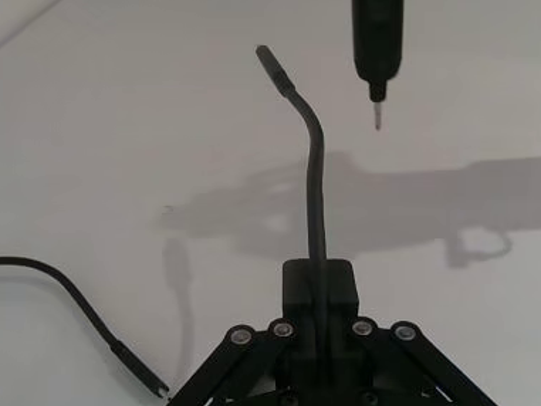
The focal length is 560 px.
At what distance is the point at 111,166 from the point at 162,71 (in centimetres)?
16.0

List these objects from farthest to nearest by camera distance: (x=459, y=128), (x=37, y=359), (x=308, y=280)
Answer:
1. (x=459, y=128)
2. (x=37, y=359)
3. (x=308, y=280)

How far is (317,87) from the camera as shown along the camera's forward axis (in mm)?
505

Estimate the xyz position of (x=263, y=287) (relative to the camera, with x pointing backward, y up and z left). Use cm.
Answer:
(-33.7, -5.1, 0.4)

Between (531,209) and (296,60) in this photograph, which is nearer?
(531,209)

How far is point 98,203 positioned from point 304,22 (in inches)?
12.85

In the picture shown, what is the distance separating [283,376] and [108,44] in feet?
1.804

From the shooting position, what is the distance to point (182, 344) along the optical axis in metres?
0.308

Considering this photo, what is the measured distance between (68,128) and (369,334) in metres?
0.408

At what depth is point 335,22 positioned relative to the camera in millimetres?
602

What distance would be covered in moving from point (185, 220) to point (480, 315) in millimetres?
201

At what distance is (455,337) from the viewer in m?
0.297

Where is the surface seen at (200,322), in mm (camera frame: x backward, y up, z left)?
(-318, -68, 39)

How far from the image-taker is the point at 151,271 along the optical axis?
351 mm

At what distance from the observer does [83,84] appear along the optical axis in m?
0.552

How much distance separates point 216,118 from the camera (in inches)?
19.28

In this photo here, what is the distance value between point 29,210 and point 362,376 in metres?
0.322

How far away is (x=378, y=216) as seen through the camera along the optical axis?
37.3 centimetres

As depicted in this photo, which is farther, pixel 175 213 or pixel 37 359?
pixel 175 213

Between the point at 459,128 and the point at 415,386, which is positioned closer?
the point at 415,386

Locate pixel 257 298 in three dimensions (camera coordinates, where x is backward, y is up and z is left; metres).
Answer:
(-0.331, -0.057, 0.007)

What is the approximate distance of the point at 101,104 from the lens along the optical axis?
1.712 feet

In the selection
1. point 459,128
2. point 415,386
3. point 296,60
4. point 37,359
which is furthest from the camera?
point 296,60
